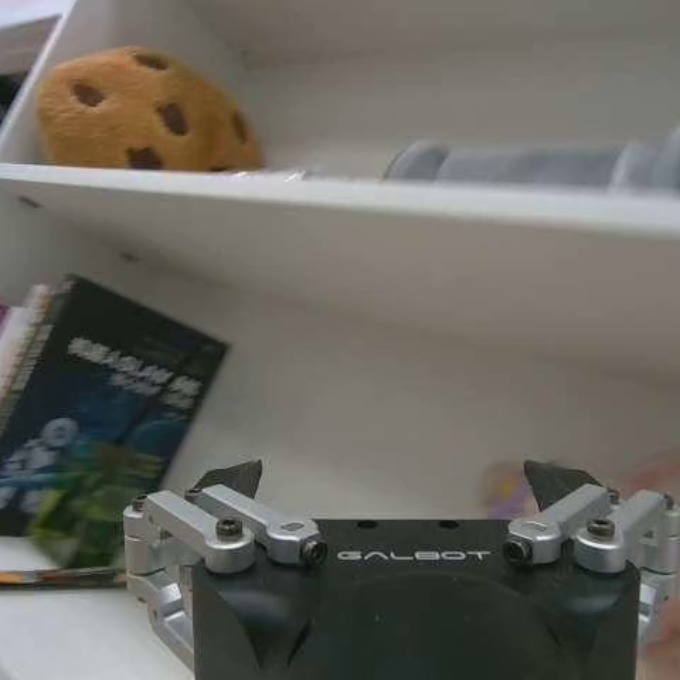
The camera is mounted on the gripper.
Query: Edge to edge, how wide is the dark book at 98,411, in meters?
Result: 0.189 m
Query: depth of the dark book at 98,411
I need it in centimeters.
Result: 57.4 cm
